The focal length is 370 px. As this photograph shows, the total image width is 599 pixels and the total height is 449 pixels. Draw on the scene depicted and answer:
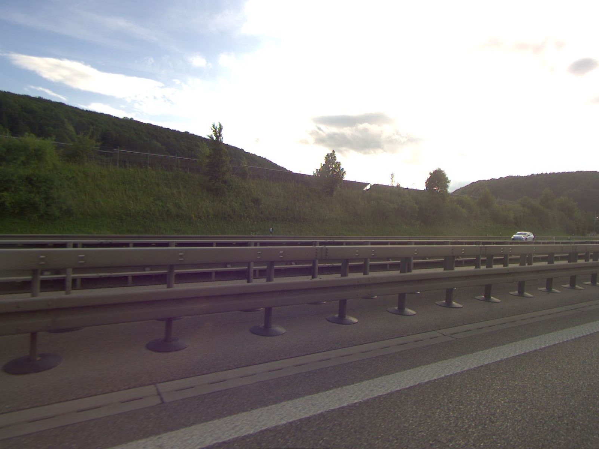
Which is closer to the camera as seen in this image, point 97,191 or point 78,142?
point 97,191

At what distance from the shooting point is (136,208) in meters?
27.4

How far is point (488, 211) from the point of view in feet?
230

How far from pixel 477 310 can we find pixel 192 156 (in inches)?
1374

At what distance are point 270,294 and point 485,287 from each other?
5442 millimetres

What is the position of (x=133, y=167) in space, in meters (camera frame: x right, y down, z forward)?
(-14.51, -4.85, 32.20)

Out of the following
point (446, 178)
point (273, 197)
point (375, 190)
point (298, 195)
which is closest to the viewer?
point (273, 197)

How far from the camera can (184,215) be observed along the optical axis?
96.0 ft

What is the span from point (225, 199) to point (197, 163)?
297 inches

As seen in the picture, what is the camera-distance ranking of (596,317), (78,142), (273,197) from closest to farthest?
(596,317)
(78,142)
(273,197)

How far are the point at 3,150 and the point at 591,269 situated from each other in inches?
1209

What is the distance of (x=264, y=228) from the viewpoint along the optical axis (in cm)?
3247

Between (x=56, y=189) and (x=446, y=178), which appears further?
(x=446, y=178)

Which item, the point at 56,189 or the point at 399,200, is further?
the point at 399,200

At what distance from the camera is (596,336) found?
5.28 meters

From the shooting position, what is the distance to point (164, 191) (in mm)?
30492

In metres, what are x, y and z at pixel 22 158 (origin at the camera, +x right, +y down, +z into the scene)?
(-18.33, -4.19, 24.22)

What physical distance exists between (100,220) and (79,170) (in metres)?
6.23

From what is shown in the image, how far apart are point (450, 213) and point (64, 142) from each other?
5187 cm

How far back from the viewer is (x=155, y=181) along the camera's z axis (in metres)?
31.8

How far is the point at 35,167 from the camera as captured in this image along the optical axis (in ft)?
77.8

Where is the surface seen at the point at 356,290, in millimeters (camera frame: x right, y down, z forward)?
(835, 934, 5441)

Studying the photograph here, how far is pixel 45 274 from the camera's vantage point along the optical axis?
484cm
